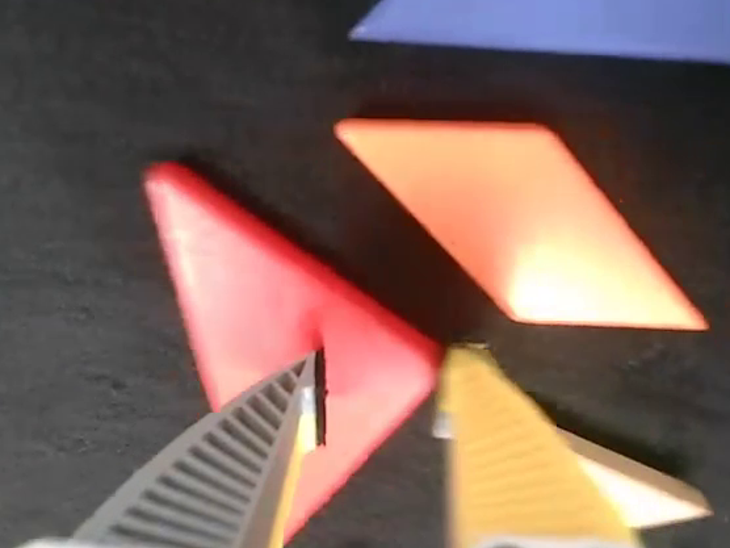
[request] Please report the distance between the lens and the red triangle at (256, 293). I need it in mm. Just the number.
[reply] 112
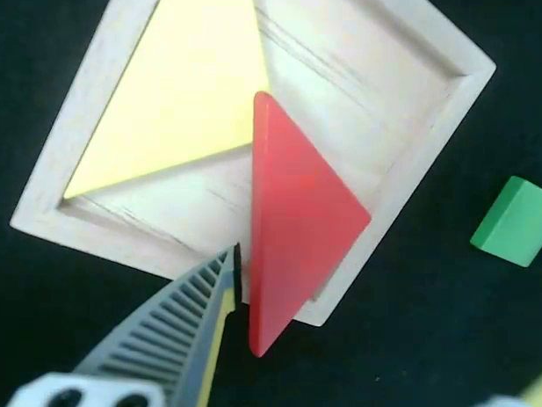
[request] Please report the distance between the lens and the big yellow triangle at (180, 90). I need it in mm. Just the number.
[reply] 119
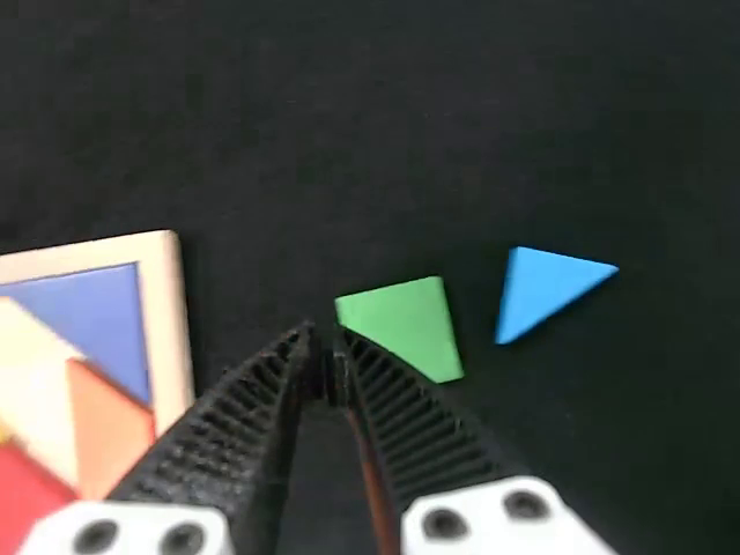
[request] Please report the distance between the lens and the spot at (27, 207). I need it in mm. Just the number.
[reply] 190
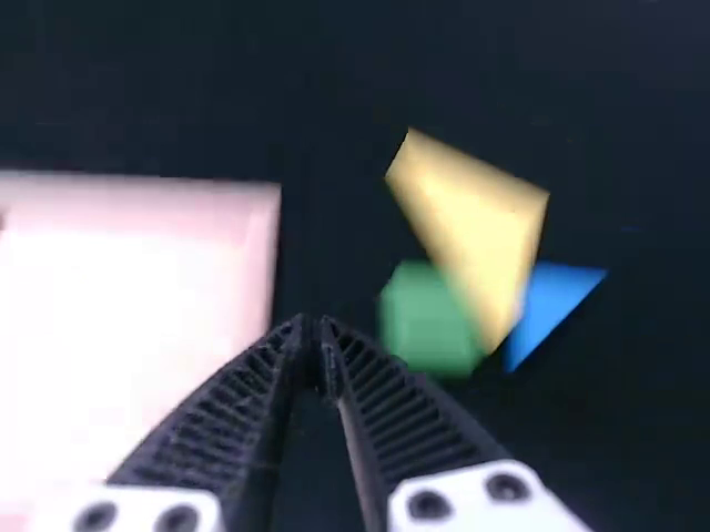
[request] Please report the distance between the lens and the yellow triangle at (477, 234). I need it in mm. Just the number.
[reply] 226
